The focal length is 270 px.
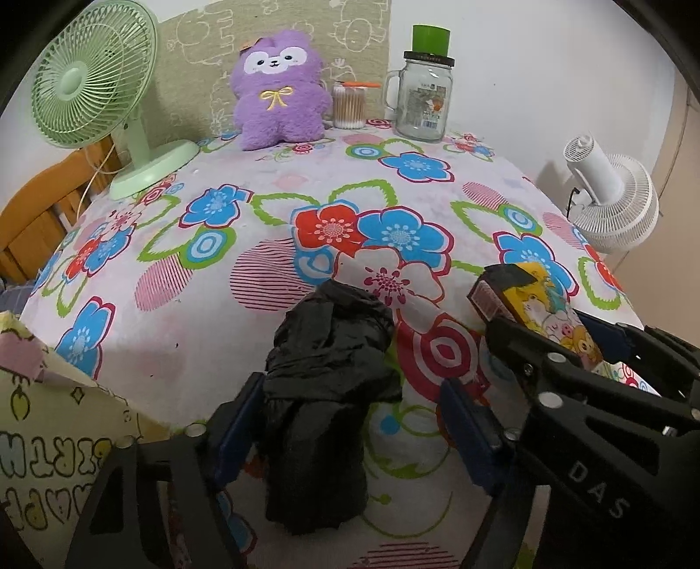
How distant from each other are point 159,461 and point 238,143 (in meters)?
0.424

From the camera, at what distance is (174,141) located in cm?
33.7

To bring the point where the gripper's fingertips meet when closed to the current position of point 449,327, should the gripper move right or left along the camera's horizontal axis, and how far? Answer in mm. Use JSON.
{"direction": "right", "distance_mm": 53}

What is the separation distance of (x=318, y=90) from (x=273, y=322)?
338 mm

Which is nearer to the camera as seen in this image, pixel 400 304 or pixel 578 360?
pixel 578 360

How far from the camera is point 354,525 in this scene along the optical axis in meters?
0.082

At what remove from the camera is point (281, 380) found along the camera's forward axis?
92 millimetres

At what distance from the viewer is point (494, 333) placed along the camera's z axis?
0.112 meters

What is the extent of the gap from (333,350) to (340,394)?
0.018 m

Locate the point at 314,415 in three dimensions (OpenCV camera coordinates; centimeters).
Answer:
(-1.2, 3.5, 8.1)

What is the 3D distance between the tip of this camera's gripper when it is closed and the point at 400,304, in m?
0.049

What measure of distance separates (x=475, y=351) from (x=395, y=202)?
0.467ft

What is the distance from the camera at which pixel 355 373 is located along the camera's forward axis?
0.086m

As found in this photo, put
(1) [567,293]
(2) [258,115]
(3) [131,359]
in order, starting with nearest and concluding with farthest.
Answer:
(3) [131,359] → (1) [567,293] → (2) [258,115]

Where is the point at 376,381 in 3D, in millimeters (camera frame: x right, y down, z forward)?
(7, 24, 83)

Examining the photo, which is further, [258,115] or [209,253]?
[258,115]

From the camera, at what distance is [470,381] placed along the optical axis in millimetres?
122

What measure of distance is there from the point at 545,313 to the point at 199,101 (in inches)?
22.25

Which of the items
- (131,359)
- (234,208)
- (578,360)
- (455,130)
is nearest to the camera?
(578,360)

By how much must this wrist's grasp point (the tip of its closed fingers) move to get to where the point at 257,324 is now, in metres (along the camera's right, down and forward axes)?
(-0.052, -0.024, 0.010)

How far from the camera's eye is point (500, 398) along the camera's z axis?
11.5 centimetres

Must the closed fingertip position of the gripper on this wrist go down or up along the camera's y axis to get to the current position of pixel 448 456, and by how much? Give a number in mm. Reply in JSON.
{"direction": "down", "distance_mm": 32}

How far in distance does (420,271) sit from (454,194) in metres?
0.119

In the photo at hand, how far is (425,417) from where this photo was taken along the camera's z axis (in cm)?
11.2

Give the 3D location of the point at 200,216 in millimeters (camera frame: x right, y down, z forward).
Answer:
(-139, -82, 208)

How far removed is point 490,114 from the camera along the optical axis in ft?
1.325
